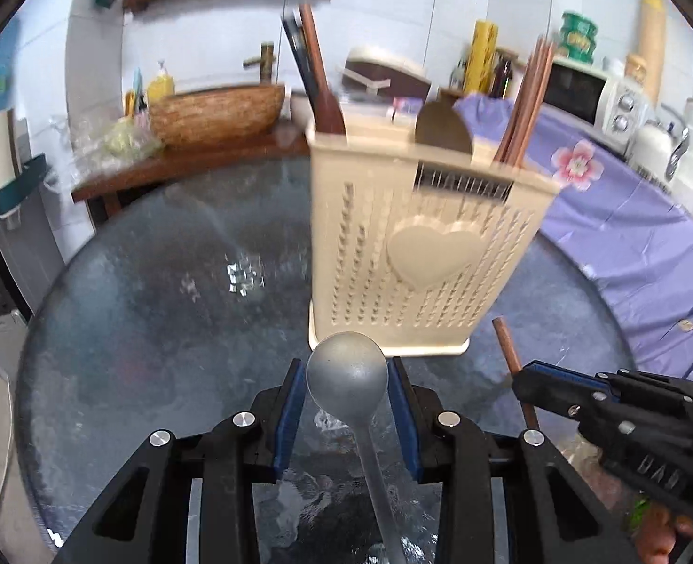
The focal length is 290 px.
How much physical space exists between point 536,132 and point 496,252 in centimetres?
83.6

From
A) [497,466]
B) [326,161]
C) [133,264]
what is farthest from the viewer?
[133,264]

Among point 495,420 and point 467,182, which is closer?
point 467,182

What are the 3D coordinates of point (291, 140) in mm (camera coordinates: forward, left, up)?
(650, 138, 354)

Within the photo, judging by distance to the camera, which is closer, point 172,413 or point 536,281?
point 172,413

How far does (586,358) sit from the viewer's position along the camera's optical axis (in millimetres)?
228

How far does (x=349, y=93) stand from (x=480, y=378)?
2.343 ft

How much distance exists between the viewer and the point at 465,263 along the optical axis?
0.157 m

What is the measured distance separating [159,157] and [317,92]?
2.100 feet

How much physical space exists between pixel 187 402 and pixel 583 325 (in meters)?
0.424

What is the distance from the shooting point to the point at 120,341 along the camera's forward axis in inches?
7.63

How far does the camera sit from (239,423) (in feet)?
0.242

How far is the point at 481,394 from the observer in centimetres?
19.8

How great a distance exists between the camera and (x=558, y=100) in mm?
608

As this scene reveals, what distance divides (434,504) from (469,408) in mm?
79

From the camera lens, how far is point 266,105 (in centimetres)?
59.0

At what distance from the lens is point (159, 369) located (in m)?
0.183

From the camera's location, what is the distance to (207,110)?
1.650 ft

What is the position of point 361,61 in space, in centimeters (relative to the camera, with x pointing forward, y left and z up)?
(71.8, -4.5, 69.8)

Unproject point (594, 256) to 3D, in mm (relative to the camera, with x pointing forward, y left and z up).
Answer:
(465, -552, 63)

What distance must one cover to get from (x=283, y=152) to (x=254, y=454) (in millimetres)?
646

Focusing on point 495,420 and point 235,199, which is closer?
point 495,420

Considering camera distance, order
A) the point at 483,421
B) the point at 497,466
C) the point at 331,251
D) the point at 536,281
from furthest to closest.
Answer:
1. the point at 536,281
2. the point at 483,421
3. the point at 331,251
4. the point at 497,466
